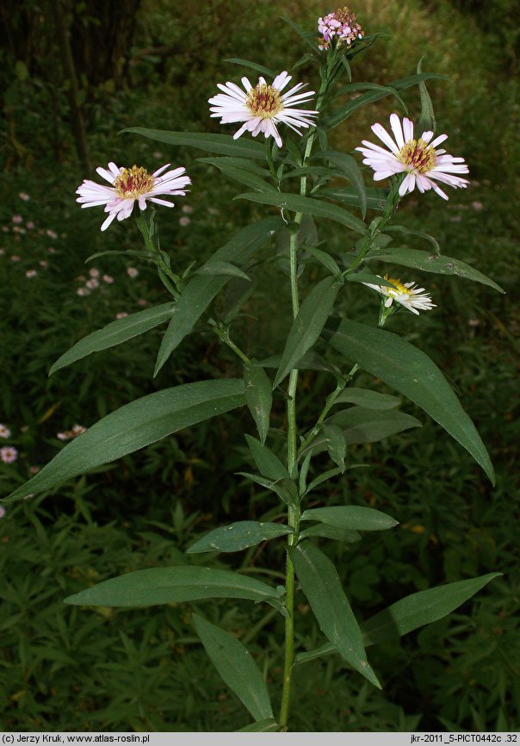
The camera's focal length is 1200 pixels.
<question>Checking: how far is the main stem from my camera right now, in m?</question>
<answer>0.343 m.</answer>
<question>is the cluster of buds closer than 0.1 m to the camera
Reply YES or NO.</question>
<answer>NO.</answer>
<question>Give the depth of the lanceolate leaf at (137, 428) relative to the camera. [m]</question>
<answer>0.322 m.</answer>
<question>How far away from the viewer does point (227, 397) sit, in m?</question>
<answer>0.334 m.</answer>
<question>distance camera point (145, 584)
[m]</question>
<answer>0.345 m.</answer>
